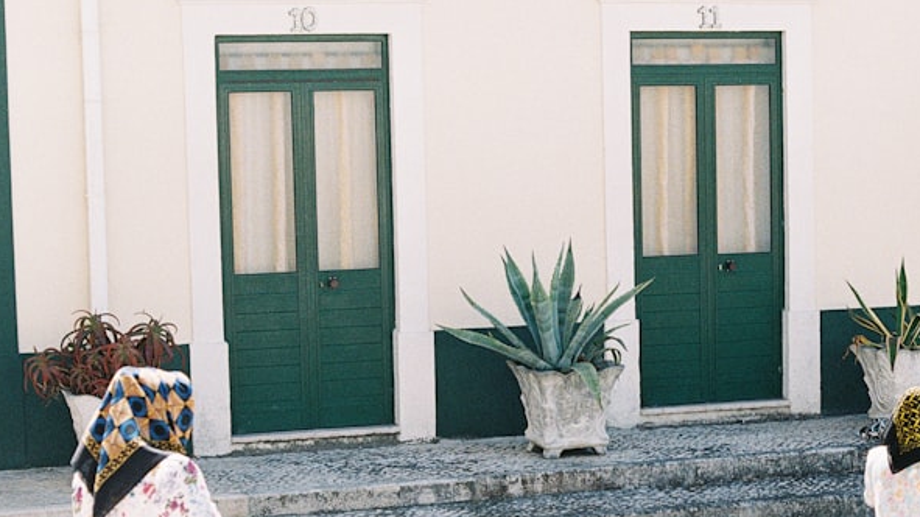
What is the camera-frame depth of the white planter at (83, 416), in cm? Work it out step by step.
Edge pixels: (80, 393), (80, 442)
Physical size parallel to the image plane ≈ 26.6 cm
Size in pixels = 442 − 393 = 49 px
Focal length ≈ 1960 px
Depth = focal length × physical size ÷ size in pixels = 1960 × 26.6 ÷ 49 = 1064.0 cm
